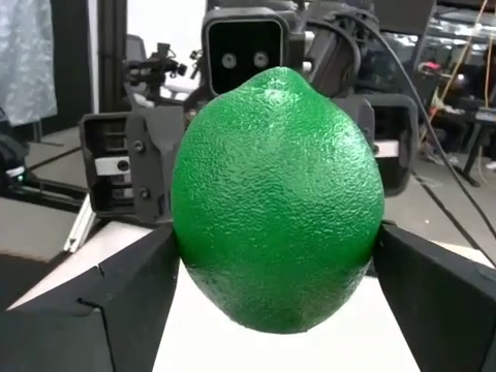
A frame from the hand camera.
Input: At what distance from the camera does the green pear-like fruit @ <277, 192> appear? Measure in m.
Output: 0.089 m
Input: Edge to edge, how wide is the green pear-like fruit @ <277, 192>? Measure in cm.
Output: 7.1 cm
